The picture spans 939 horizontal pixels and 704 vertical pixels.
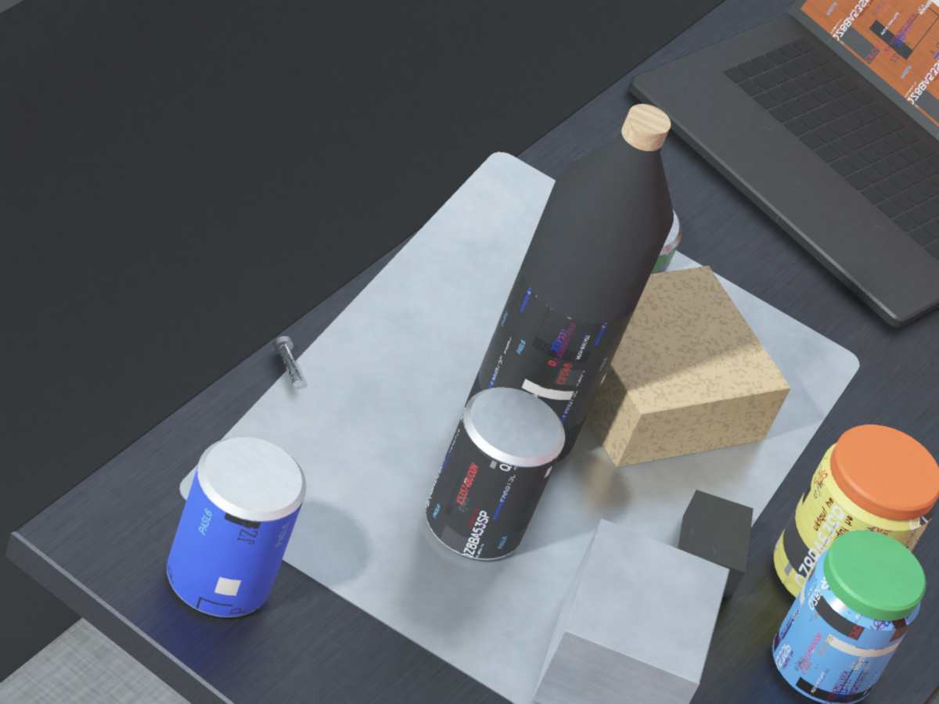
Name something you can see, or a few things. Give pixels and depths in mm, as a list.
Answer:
- box (632, 623): 1919 mm
- block (717, 534): 2070 mm

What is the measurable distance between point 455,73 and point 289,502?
40.89 inches

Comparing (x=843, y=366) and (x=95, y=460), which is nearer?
(x=843, y=366)

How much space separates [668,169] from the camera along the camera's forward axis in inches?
94.69

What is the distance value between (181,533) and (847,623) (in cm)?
46.5

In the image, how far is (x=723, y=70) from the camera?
2.505m

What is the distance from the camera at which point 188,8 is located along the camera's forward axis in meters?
2.223

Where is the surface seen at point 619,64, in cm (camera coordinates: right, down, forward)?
(17.4, -33.3, 327.6)

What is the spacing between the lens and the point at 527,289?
2016 mm

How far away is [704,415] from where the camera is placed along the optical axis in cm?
213.4

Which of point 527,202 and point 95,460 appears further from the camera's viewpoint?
point 95,460

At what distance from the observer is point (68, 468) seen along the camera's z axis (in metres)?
2.602

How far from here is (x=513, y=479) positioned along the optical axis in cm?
196.6

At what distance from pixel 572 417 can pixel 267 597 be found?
283mm

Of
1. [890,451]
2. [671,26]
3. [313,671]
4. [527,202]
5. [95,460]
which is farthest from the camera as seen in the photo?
[671,26]

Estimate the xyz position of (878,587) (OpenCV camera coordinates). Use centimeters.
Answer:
(28.4, 16.4, 196.2)

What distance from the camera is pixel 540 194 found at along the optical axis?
233.3 cm

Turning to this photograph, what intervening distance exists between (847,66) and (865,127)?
8.3 centimetres
